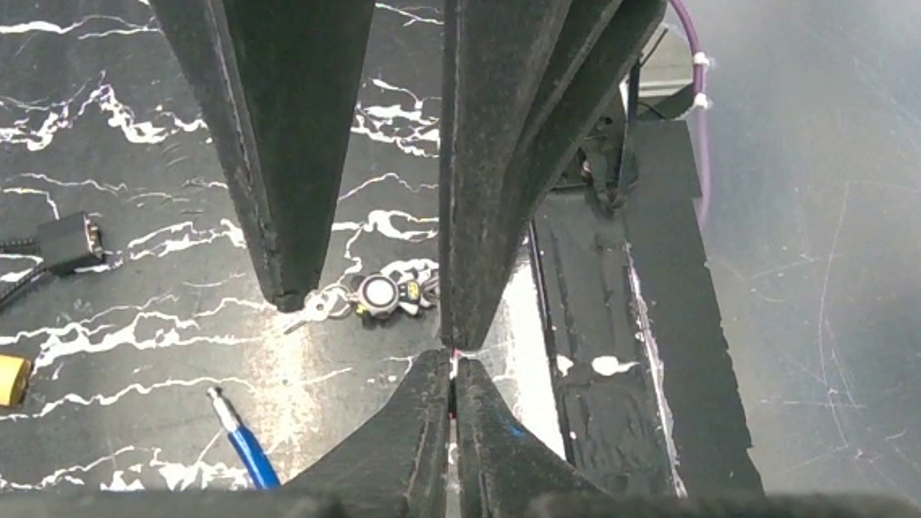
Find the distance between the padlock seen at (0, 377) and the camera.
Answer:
428 mm from the camera.
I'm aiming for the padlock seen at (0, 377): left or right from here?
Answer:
Left, no doubt.
